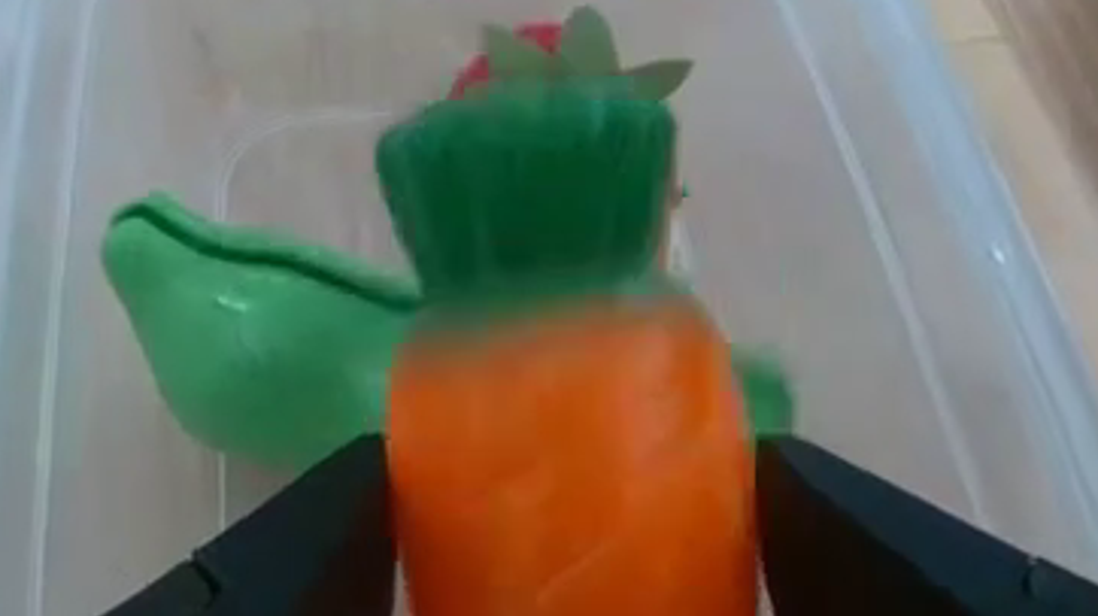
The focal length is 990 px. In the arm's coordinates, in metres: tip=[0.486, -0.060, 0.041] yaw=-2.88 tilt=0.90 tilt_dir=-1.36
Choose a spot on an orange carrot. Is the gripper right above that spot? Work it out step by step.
Orange carrot: pixel (574, 535)
Where the gripper would land: (586, 487)
Offset right in the picture ≈ -0.004 m
Offset up in the picture ≈ -0.011 m
Picture right, in the arm's axes = (cos(yaw), sin(yaw)) = (cos(-2.88), sin(-2.88)) = (-0.966, -0.259)
Picture up, in the arm's axes = (-sin(yaw), cos(yaw)) = (0.259, -0.966)
Move = offset right * picture right + offset up * picture up = -0.004 * (-0.966, -0.259) + (-0.011) * (0.259, -0.966) = (0.001, 0.012) m
Target = tip + move = (0.486, -0.060) + (0.001, 0.012) = (0.487, -0.048) m
Length of the move = sqrt(0.001^2 + 0.012^2) = 0.012 m
Lined up (within 0.02 m)? 0.012 < 0.02, so yes
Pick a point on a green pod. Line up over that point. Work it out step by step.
Green pod: pixel (232, 323)
Where the gripper would land: (586, 487)
Offset right in the picture ≈ -0.043 m
Offset up in the picture ≈ 0.023 m
Picture right, in the arm's axes = (cos(yaw), sin(yaw)) = (cos(-2.88), sin(-2.88)) = (-0.966, -0.259)
Picture up, in the arm's axes = (-sin(yaw), cos(yaw)) = (0.259, -0.966)
Move = offset right * picture right + offset up * picture up = -0.043 * (-0.966, -0.259) + 0.023 * (0.259, -0.966) = (0.047, -0.011) m
Target = tip + move = (0.486, -0.060) + (0.047, -0.011) = (0.533, -0.071) m
Length of the move = sqrt(0.047^2 + (-0.011)^2) = 0.048 m
Lined up already (within 0.02 m)? 0.048 >= 0.02, so no
